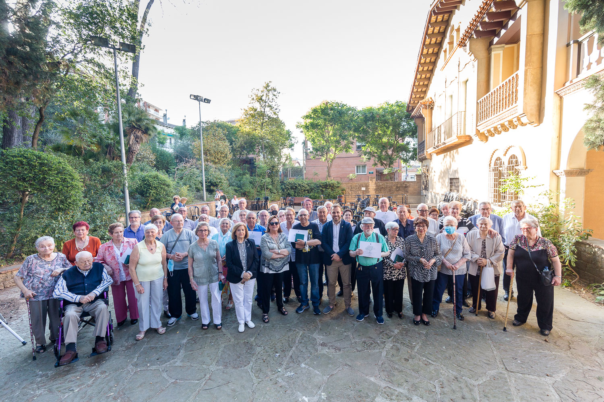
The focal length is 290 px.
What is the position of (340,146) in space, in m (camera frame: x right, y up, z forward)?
(4.04, 5.67, 30.11)

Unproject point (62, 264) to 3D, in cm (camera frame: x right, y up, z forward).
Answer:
(-344, -92, 417)

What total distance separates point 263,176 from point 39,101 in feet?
58.3

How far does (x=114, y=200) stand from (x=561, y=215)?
1357cm

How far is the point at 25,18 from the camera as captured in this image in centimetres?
673

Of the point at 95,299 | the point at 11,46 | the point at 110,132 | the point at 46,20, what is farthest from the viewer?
the point at 110,132

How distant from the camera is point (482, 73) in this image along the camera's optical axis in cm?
1028

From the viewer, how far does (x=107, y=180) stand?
10.1m

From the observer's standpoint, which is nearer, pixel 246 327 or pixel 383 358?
pixel 383 358

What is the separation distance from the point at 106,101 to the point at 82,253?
1023cm

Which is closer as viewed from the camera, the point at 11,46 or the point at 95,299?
the point at 95,299

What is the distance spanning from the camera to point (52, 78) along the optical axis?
306 inches

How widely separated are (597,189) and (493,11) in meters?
5.63

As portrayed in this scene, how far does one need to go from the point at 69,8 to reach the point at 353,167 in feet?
105

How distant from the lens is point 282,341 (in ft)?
14.0

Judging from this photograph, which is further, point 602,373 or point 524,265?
point 524,265

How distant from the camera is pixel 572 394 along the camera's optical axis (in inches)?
119

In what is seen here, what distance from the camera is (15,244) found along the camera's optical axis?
6.92 metres

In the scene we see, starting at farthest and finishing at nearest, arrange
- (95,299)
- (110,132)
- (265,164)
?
(265,164), (110,132), (95,299)

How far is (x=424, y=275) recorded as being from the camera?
4496 millimetres

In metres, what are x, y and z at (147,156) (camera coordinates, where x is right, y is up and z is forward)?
(-11.15, 3.23, 20.88)

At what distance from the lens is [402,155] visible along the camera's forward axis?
27797mm

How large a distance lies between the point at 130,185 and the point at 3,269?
5.03 metres
